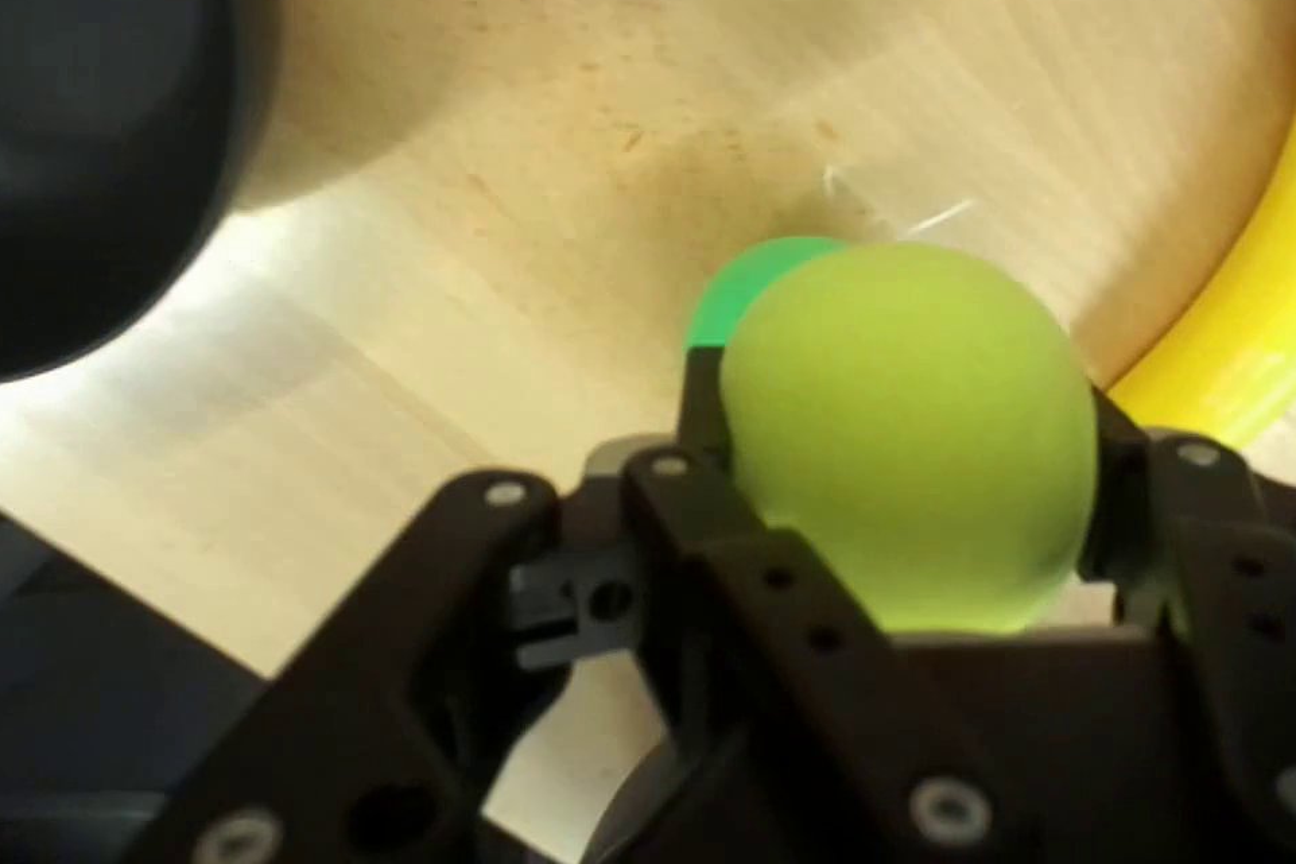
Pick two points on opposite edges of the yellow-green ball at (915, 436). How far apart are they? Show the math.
True size ≈ 5.2 cm
Edge pixels: (729, 433), (1097, 439)
Size in the image = √((1097 - 729)² + (439 - 433)²) = 368 px
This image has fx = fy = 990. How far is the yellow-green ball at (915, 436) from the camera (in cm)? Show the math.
Depth = focal length · true size / size in the image = 990 · 5.2 / 368 = 14.0 cm
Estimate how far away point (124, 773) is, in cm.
103.5
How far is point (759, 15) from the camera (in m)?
0.248
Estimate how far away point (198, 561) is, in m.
0.320
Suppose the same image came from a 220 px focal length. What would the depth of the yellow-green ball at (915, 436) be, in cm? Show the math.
Depth = focal length · true size / size in the image = 220 · 5.2 / 368 = 3.1 cm
